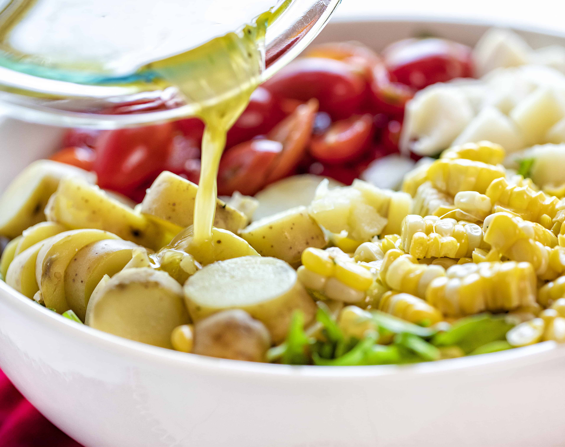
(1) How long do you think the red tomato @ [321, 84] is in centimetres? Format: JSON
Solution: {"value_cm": 3.8}
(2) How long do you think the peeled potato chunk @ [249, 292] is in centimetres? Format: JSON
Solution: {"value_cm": 3.1}
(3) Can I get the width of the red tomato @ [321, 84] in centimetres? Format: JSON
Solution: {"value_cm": 2.1}
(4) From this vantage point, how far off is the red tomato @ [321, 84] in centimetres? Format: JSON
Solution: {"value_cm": 37.5}
